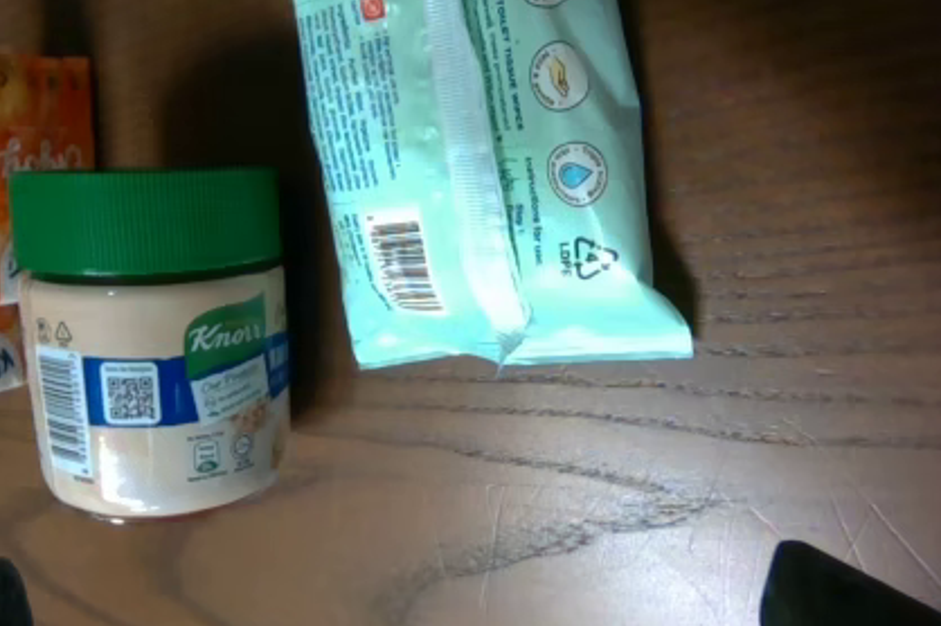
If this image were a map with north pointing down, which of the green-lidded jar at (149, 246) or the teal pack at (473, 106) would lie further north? the green-lidded jar
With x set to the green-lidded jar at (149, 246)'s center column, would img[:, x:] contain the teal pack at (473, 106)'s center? yes
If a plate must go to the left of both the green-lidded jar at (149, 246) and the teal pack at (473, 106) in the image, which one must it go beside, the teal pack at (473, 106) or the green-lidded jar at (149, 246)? the green-lidded jar
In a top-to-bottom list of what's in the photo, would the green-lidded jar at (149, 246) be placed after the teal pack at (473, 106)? yes
